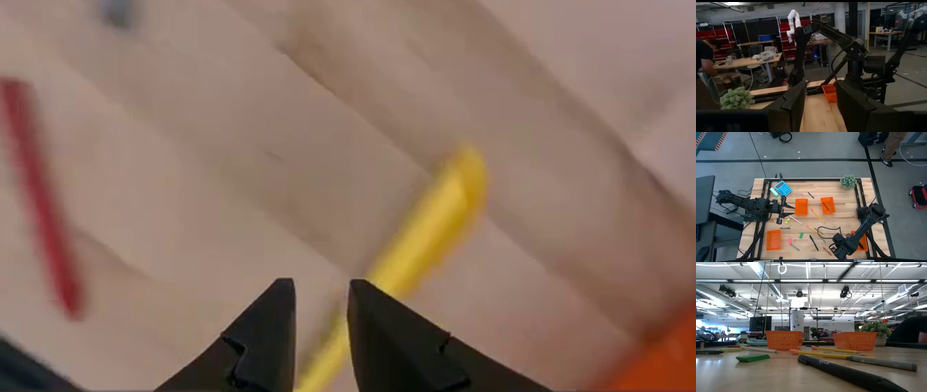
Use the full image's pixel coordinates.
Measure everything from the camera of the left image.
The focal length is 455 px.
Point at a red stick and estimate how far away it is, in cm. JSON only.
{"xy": [37, 194], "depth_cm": 15.8}
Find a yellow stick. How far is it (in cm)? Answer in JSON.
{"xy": [426, 231], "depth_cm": 14.8}
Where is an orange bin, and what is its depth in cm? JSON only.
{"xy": [690, 342], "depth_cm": 14.9}
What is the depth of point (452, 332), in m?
0.162
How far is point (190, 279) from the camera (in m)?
0.162
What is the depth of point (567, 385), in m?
0.164
